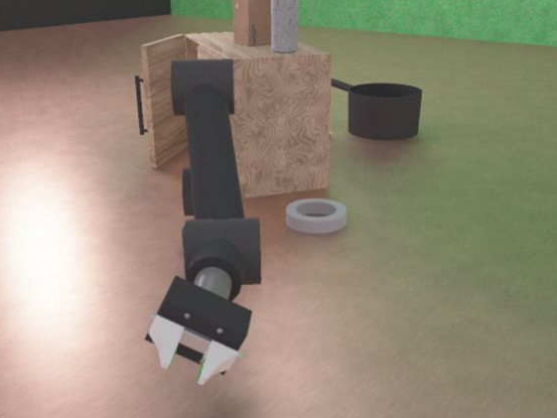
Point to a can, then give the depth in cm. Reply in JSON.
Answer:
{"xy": [284, 16], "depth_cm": 124.7}

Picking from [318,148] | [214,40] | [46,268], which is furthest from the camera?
[214,40]

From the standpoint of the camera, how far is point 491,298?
3.064 ft

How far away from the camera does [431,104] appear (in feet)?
6.86

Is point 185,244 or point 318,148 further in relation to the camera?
point 318,148

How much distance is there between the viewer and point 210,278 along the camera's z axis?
26.83 inches

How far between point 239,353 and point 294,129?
0.75 meters

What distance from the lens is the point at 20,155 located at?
1603mm

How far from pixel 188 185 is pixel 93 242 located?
222 millimetres

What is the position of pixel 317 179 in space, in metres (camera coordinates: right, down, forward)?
(0.082, -0.063, 1.355)

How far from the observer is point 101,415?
2.317 feet

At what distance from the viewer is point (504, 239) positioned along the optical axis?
3.676 feet

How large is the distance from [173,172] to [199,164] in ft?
2.17

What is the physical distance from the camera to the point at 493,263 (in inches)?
40.80

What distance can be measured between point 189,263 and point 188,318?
0.14m

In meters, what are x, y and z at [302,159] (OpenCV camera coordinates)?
(0.049, -0.103, 1.328)

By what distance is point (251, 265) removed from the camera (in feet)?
2.43

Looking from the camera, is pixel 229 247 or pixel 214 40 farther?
pixel 214 40

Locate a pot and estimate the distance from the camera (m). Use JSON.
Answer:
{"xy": [382, 110], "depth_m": 1.675}
